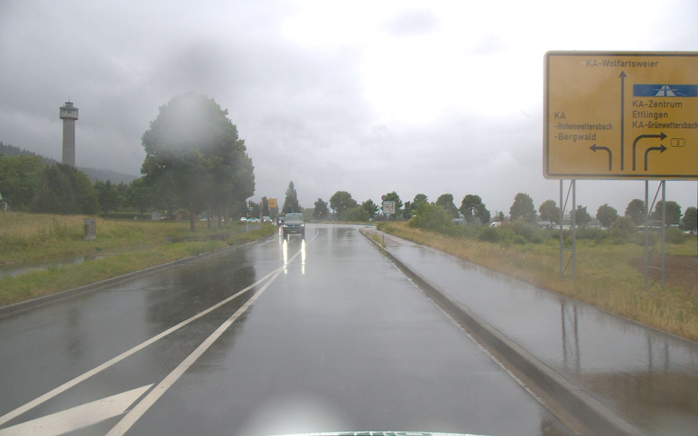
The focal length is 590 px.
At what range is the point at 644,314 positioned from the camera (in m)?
7.83

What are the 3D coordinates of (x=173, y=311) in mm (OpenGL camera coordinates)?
(-2982, -1522, -9660)

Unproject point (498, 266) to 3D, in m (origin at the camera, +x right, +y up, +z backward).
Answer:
(3.69, -1.28, -15.01)

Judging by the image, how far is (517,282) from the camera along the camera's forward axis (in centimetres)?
1325

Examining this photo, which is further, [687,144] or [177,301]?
[687,144]

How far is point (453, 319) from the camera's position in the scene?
340 inches

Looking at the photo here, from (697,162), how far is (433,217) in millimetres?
46869

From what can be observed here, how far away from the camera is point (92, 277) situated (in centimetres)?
1403

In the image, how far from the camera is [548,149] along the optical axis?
42.7 feet

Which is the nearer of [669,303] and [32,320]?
[669,303]

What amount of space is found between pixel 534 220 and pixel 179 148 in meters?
39.4

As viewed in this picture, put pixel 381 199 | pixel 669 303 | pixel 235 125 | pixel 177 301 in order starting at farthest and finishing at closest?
1. pixel 381 199
2. pixel 235 125
3. pixel 177 301
4. pixel 669 303

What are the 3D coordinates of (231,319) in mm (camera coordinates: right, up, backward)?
(-1844, -1501, -8805)

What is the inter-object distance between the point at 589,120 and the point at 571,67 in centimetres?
117

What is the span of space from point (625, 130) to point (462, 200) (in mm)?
3824

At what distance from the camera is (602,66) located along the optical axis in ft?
39.6

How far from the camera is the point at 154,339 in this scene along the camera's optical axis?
24.5 feet

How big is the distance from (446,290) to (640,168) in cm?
740

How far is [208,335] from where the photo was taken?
746 cm

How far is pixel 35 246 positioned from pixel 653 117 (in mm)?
20893

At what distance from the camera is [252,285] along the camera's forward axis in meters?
13.3

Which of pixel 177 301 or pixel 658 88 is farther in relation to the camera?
pixel 658 88

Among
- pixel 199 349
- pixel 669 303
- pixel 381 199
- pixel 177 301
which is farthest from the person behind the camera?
pixel 381 199
